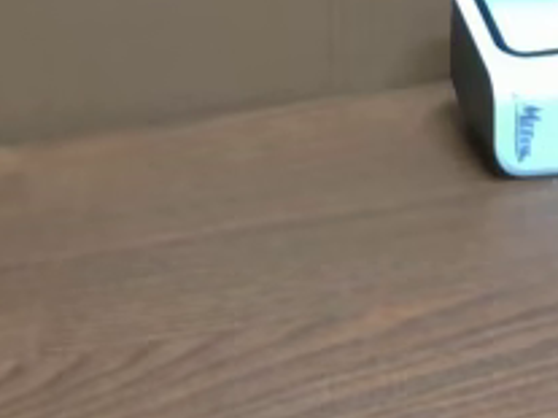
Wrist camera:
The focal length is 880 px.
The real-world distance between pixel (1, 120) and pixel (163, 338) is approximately 28 cm.
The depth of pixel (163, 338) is 39 cm.
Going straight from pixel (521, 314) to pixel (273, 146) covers 21 cm.
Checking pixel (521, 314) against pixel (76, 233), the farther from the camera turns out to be pixel (76, 233).
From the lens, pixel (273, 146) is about 56 cm away.
